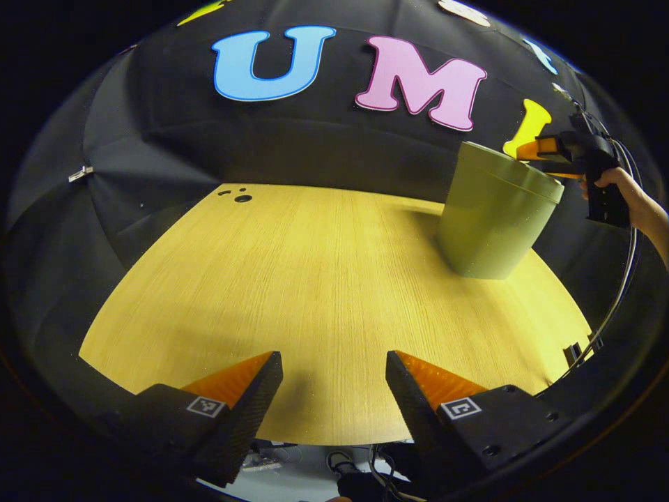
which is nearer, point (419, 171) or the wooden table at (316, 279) wooden table at (316, 279)
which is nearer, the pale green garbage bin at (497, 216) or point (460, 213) pale green garbage bin at (497, 216)
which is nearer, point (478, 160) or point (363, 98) point (478, 160)
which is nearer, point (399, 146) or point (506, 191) point (506, 191)
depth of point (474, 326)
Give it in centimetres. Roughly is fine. 32
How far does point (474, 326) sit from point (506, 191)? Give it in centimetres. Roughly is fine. 27
